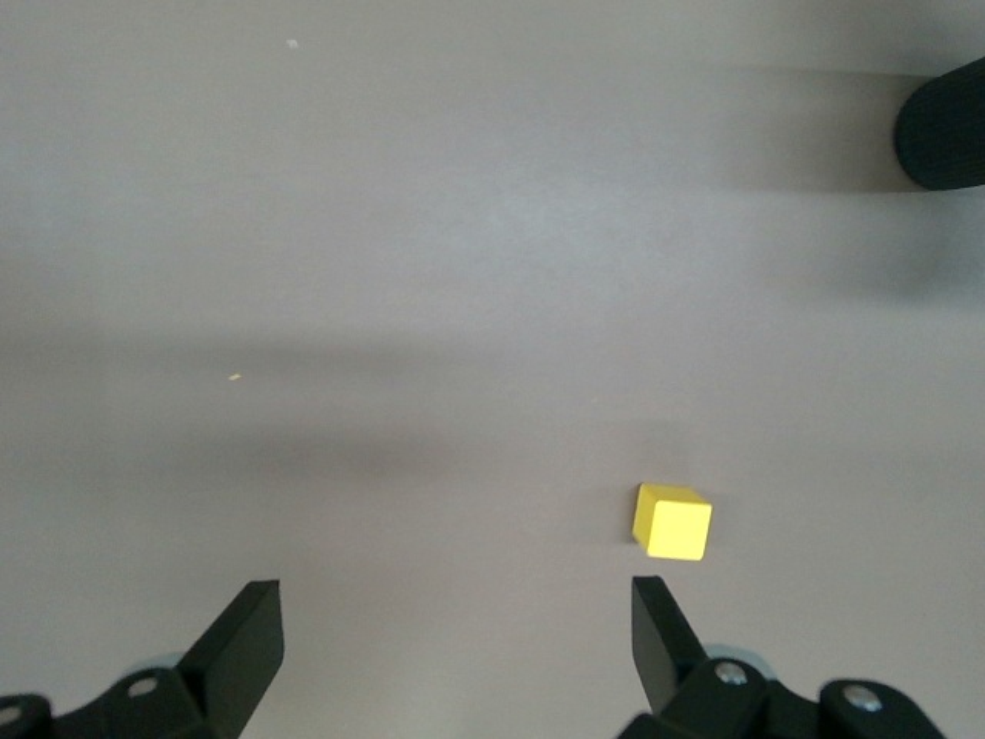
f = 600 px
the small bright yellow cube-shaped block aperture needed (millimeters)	62
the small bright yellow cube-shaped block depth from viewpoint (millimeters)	509
